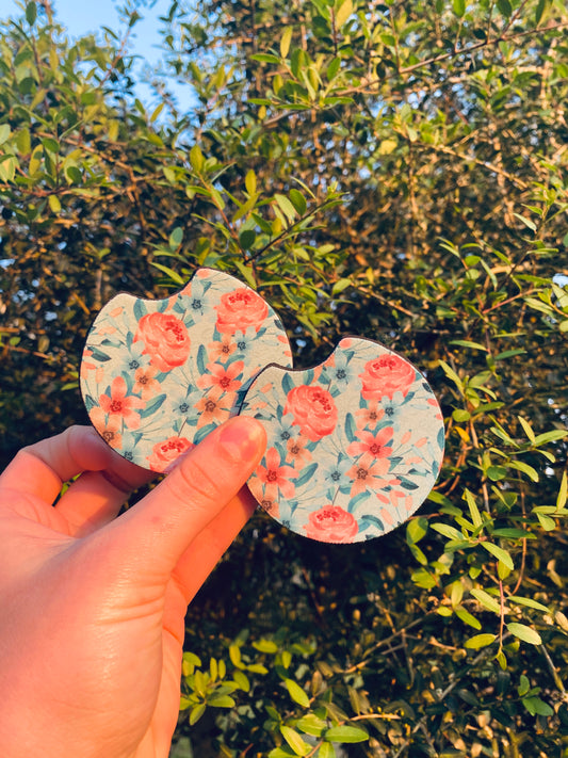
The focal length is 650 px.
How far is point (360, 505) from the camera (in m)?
0.208
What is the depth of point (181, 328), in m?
0.216
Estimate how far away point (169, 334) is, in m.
0.215
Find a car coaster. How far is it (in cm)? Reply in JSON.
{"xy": [176, 365], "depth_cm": 21.5}
